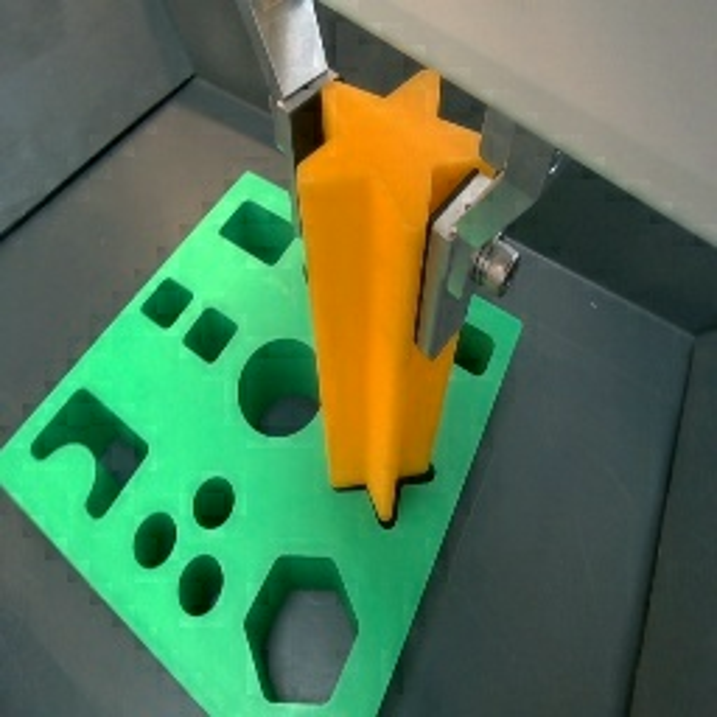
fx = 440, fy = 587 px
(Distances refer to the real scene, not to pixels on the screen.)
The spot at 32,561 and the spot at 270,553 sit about 16.4 centimetres from each other.
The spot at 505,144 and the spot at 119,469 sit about 28.7 centimetres from each other.
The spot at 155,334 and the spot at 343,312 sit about 18.2 centimetres from each other.
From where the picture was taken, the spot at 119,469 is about 29.0 centimetres away.
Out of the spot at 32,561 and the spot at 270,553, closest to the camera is the spot at 270,553.
